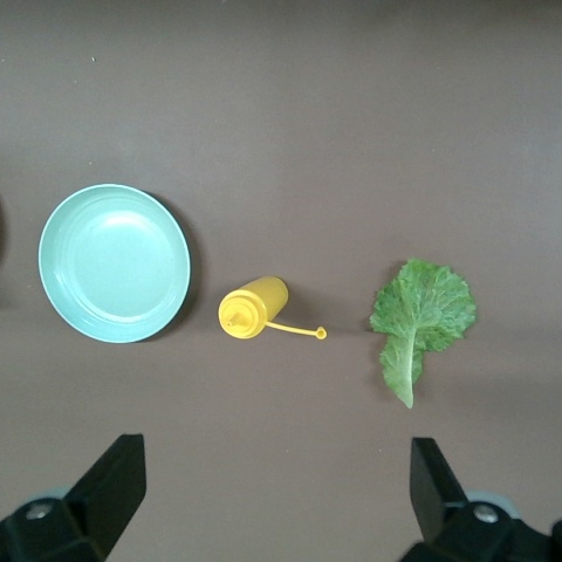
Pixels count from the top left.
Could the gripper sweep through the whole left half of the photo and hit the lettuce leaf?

no

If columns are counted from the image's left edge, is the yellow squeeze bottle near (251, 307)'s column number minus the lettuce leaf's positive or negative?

negative

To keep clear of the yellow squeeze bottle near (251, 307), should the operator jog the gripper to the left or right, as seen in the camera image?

right

